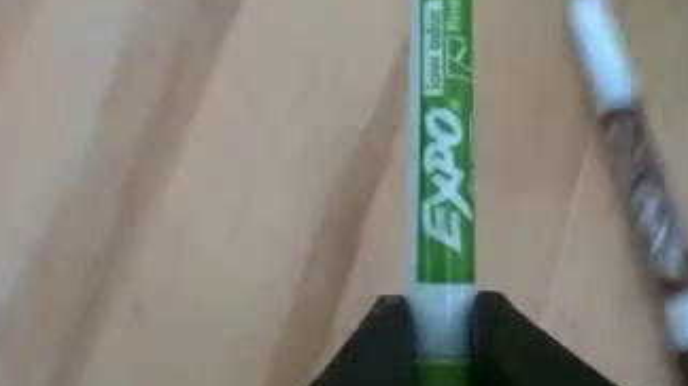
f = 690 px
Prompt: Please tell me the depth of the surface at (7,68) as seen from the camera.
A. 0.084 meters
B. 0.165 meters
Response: B

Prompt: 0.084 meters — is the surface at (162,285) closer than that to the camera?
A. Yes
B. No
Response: B

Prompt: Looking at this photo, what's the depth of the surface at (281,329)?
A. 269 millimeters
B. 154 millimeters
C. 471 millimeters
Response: B

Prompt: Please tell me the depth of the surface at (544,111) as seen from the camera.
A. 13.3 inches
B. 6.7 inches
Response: B

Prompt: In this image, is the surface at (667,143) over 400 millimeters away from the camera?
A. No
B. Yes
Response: A

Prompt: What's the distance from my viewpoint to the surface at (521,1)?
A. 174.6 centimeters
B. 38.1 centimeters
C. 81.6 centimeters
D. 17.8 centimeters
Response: D

